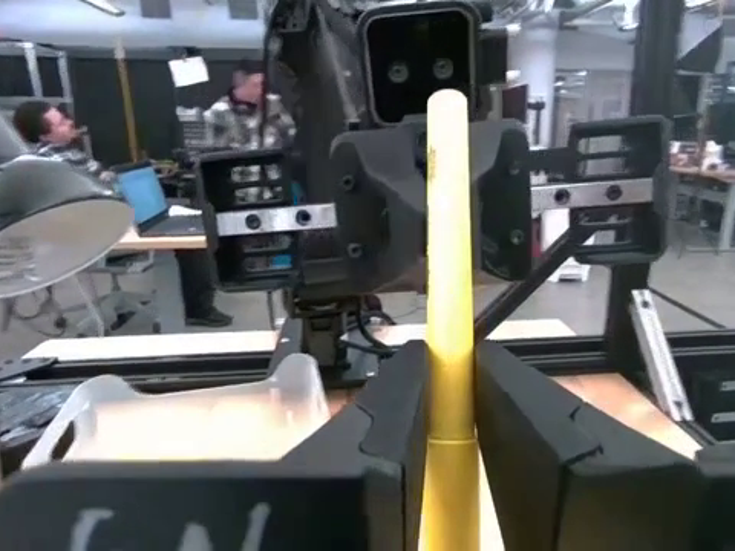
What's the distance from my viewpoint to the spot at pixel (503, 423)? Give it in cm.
8.1 cm
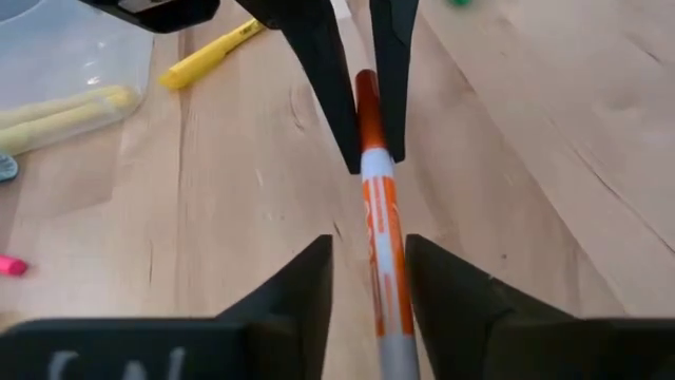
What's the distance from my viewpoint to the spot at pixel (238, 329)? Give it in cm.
3.5 cm
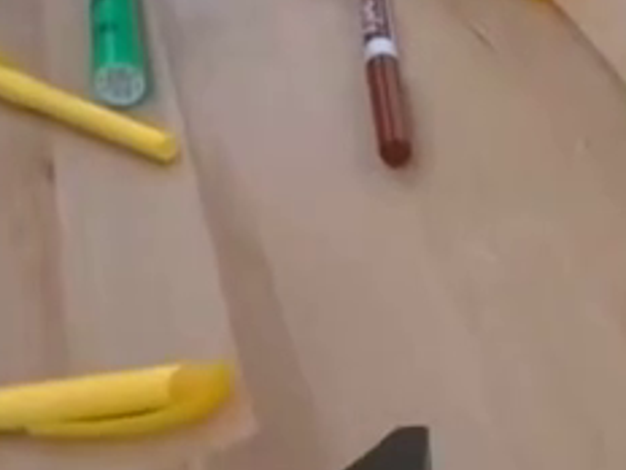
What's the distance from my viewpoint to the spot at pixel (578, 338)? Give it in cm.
21.2 cm
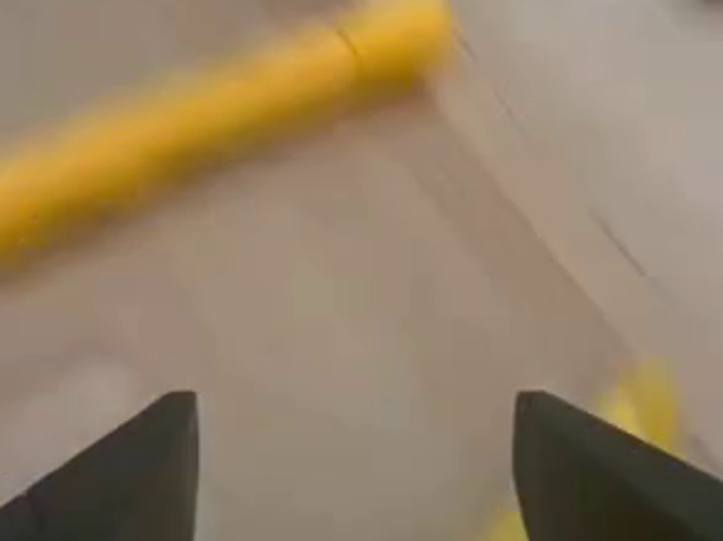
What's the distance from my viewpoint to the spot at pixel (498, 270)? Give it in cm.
17.1 cm
